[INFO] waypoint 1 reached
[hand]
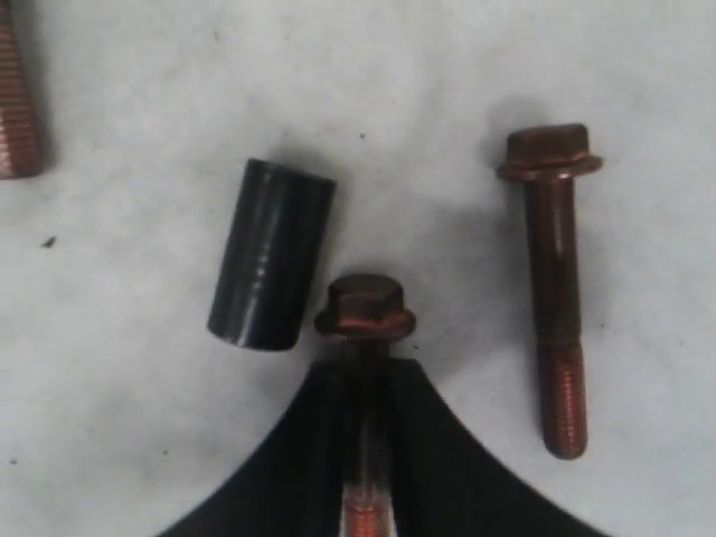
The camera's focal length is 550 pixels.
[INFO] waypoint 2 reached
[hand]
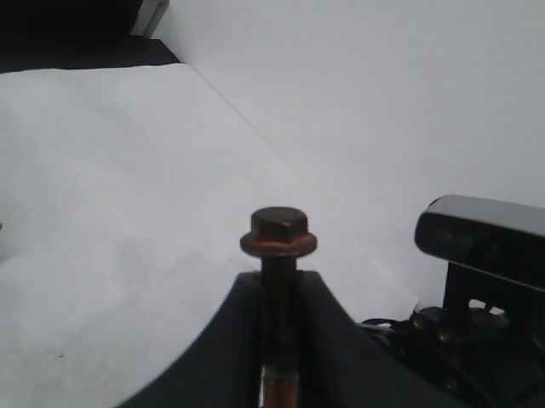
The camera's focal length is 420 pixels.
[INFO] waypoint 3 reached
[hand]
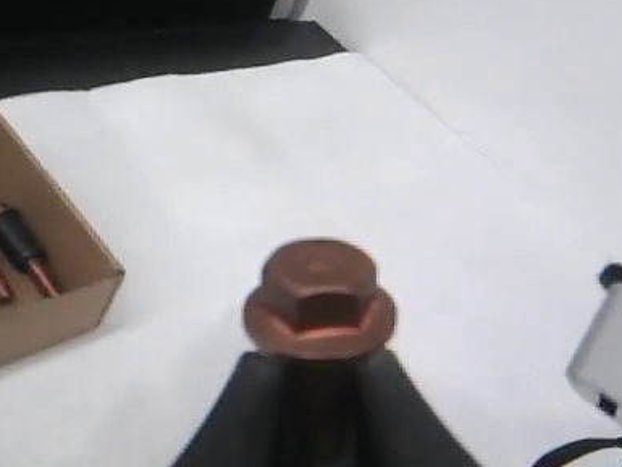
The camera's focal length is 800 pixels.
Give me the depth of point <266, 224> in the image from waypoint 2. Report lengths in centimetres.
10.5 cm
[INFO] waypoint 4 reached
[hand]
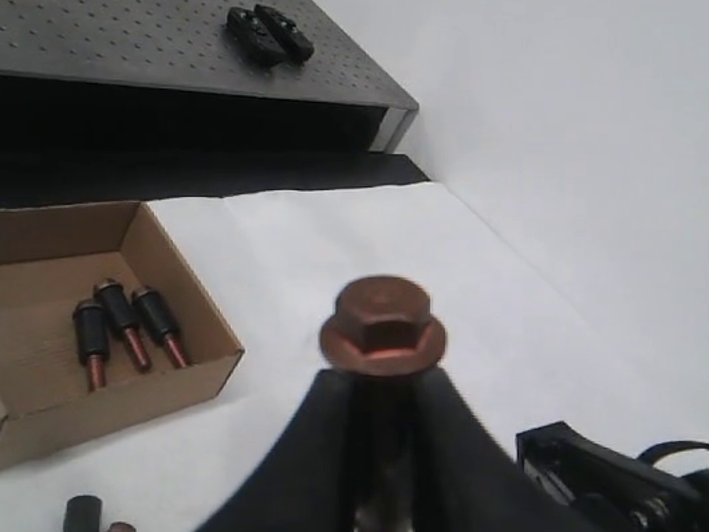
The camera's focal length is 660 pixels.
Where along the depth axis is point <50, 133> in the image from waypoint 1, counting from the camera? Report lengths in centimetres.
10.7 cm
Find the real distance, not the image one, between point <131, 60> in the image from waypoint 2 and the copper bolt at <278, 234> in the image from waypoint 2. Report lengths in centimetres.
63.9 cm
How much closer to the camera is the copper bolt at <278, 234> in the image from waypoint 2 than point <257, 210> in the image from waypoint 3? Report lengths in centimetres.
50.1 cm
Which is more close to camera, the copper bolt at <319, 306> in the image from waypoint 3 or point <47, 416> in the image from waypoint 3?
The copper bolt at <319, 306> in the image from waypoint 3
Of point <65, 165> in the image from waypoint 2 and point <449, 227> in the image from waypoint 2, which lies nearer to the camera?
Point <449, 227> in the image from waypoint 2
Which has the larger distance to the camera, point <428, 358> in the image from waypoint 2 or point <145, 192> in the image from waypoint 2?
Point <145, 192> in the image from waypoint 2
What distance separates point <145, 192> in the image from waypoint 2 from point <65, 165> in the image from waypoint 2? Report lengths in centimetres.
8.9 cm
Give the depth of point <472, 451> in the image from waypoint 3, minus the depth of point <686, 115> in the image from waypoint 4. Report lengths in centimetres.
-14.0 cm
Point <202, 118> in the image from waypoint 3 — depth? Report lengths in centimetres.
66.1 cm
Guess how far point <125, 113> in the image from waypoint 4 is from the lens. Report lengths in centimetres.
60.2 cm
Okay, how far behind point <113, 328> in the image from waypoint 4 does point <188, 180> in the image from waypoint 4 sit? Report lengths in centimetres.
18.1 cm
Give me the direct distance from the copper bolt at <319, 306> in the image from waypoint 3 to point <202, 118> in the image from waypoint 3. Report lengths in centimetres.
57.9 cm
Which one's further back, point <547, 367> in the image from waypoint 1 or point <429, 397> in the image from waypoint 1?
Point <547, 367> in the image from waypoint 1
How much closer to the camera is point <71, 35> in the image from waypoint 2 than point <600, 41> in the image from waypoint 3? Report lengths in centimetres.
10.2 cm
